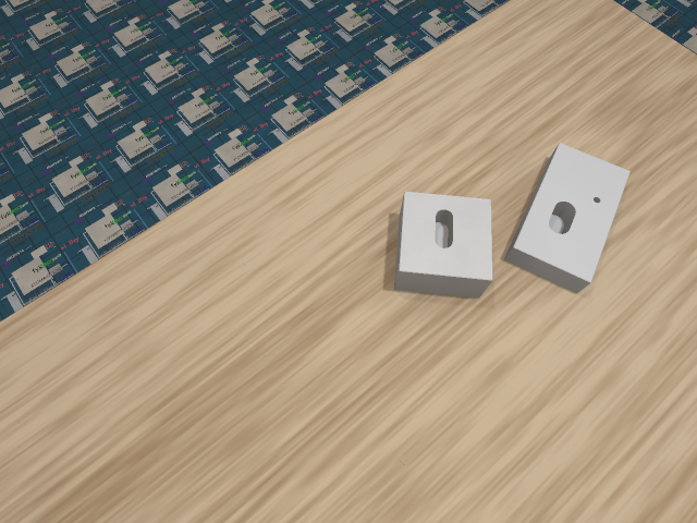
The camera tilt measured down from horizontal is 66°.
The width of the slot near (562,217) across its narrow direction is 16mm.
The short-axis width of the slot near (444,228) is 13mm.
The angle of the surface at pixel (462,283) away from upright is 0°.
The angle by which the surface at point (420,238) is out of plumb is 90°.
